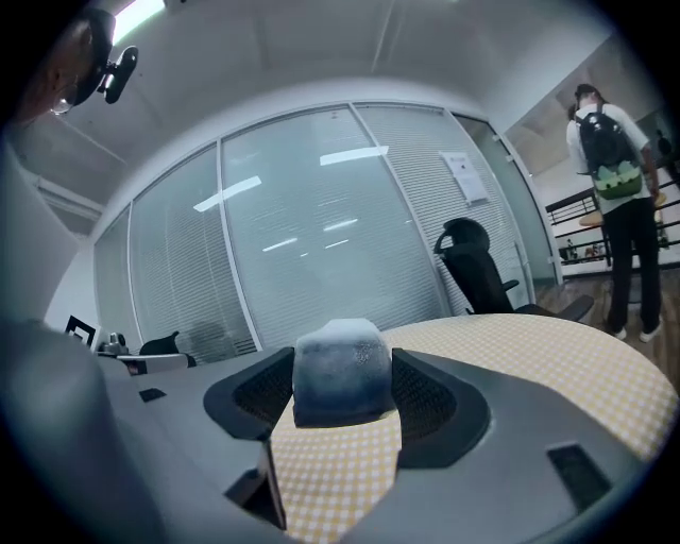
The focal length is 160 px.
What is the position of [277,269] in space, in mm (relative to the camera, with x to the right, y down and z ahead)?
(-333, -7, 814)

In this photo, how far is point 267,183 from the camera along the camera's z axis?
85.3cm

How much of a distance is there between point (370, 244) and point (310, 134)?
891 millimetres

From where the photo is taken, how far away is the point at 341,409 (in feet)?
0.245

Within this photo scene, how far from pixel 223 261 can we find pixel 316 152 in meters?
0.883

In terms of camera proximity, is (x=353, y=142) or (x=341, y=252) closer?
(x=341, y=252)

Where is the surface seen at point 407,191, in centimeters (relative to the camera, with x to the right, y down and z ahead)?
(41.9, -49.7, 90.9)

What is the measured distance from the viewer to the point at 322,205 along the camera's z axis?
2.830ft

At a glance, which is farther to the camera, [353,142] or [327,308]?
[353,142]

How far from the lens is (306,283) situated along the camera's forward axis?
81.8cm

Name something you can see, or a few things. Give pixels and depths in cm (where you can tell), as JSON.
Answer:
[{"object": "small pale blue-white block", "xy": [340, 373], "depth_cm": 8.6}, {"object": "backpack", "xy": [606, 143]}]

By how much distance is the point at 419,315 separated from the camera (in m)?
0.844

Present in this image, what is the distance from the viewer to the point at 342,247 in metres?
0.848

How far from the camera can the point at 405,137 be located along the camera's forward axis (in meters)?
0.968

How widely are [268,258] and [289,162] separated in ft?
2.066

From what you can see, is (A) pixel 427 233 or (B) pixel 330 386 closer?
(B) pixel 330 386

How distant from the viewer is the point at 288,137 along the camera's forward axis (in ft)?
2.944

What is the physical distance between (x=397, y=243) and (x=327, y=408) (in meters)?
0.893
